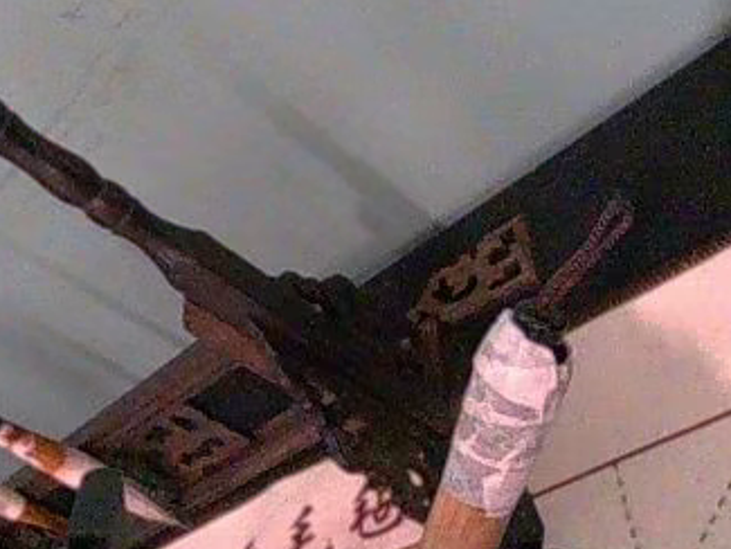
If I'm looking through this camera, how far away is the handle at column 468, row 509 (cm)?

About 16.9 cm

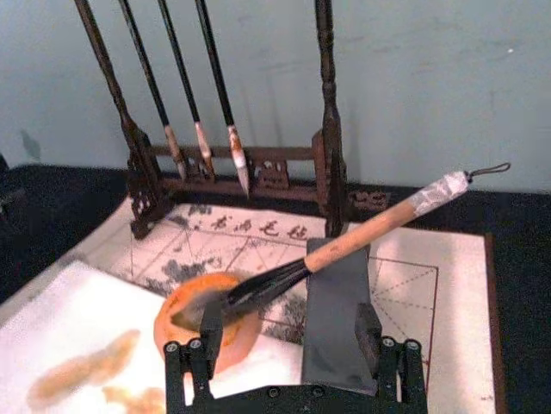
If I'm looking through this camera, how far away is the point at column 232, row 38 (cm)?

About 42.8 cm

